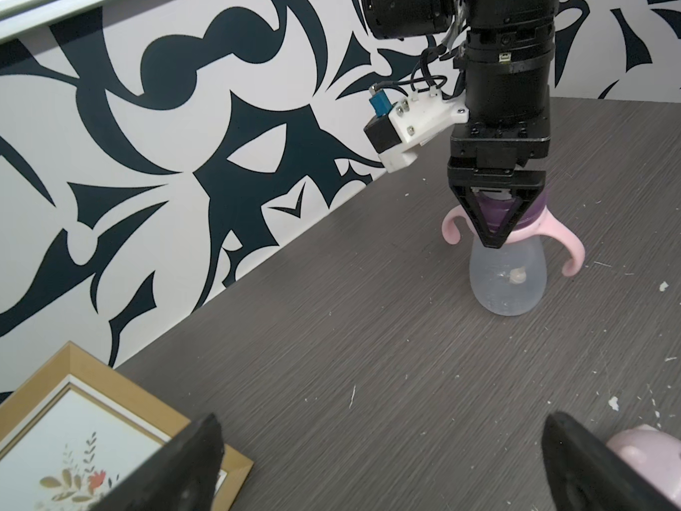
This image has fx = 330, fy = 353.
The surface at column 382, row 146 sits twenty-seven centimetres from the camera.
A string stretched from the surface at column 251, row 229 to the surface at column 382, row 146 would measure forty-one centimetres.
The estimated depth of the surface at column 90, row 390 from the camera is thirty centimetres.
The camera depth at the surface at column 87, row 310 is fifty-four centimetres.
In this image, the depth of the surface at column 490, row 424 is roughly twenty-nine centimetres.
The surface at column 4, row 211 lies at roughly forty-six centimetres from the camera.
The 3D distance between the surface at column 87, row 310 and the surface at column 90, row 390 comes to twenty-nine centimetres.
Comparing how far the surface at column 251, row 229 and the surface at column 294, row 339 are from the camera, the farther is the surface at column 251, row 229.
